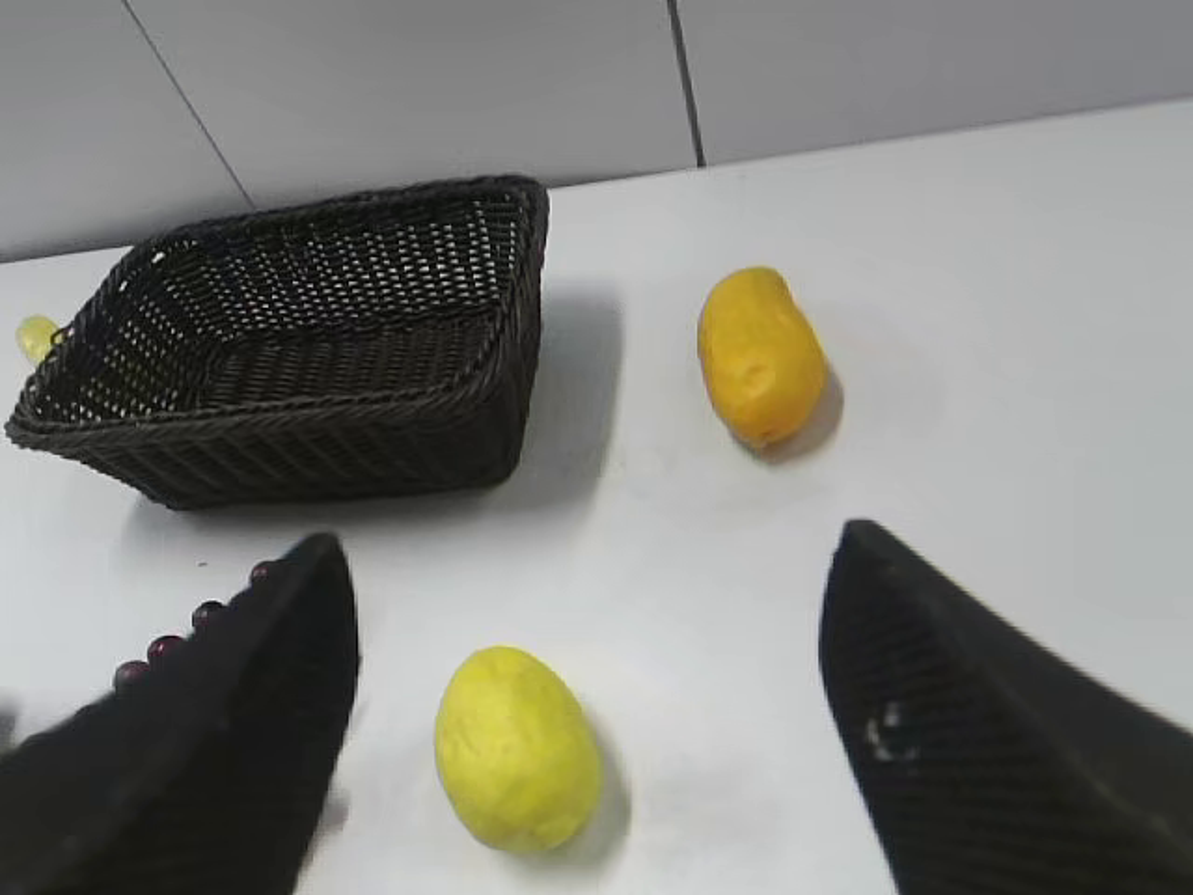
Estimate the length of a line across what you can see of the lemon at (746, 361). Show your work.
Physical span ~ 5.9 cm
Opposite edges: (705, 382), (812, 329)
Apparent span = sqrt((812 - 705)**2 + (382 - 329)**2) = 119 px
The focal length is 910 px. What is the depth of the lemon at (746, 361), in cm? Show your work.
Distance from the camera = focal length * physical span / apparent span = 910 * 5.9 / 119 = 45.1 cm
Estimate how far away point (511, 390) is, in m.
0.462
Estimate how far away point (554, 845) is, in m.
0.339
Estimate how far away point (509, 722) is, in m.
0.338
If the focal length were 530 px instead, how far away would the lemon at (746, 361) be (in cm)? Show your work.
Distance from the camera = focal length * physical span / apparent span = 530 * 5.9 / 119 = 26.3 cm
